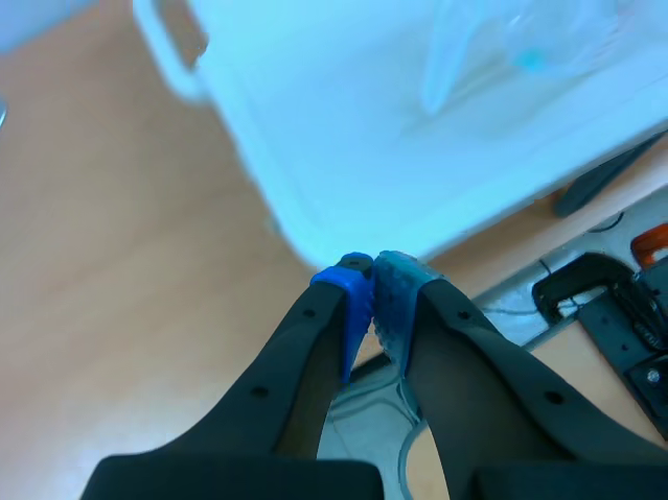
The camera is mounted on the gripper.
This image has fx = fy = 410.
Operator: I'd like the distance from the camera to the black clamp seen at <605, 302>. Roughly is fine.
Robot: 0.42 m.
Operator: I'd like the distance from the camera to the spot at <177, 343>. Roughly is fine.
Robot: 0.48 m.
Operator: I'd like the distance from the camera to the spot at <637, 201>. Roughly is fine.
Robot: 0.43 m.
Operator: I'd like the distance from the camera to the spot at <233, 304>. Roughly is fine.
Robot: 0.49 m.
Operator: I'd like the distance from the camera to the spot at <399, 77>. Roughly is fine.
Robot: 0.29 m.
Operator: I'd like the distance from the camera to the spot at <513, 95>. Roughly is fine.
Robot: 0.27 m.
